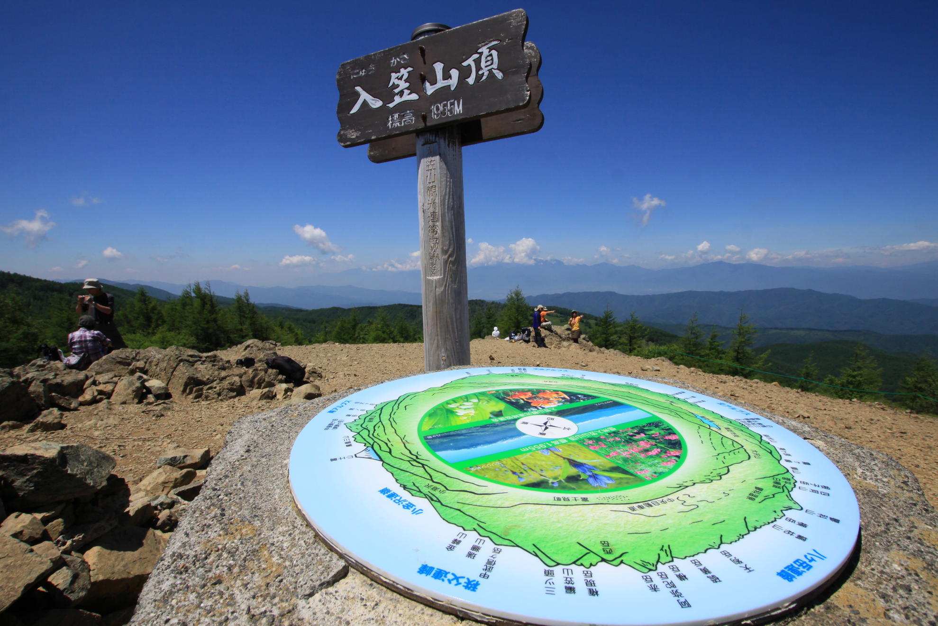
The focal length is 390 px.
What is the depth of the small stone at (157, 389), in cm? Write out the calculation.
Edges: (145, 389), (169, 389)
Real size ≈ 32.6 cm
Apparent size = 169 - 145 = 24 px
Depth = focal length · real size / apparent size = 390 · 32.6 / 24 = 529.8 cm
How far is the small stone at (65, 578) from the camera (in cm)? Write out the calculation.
Edges: (83, 559), (55, 603)
Real size ≈ 25.4 cm
Apparent size = √((83 - 55)² + (603 - 559)²) = 52 px
Depth = focal length · real size / apparent size = 390 · 25.4 / 52 = 190.5 cm
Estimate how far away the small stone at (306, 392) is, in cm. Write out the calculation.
Edges: (292, 396), (320, 389)
Real size ≈ 36.3 cm
Apparent size = √((320 - 292)² + (396 - 389)²) = 29 px
Depth = focal length · real size / apparent size = 390 · 36.3 / 29 = 488.2 cm
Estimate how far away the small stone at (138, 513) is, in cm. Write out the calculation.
Edges: (122, 514), (154, 514)
Real size ≈ 21.9 cm
Apparent size = 154 - 122 = 32 px
Depth = focal length · real size / apparent size = 390 · 21.9 / 32 = 266.9 cm
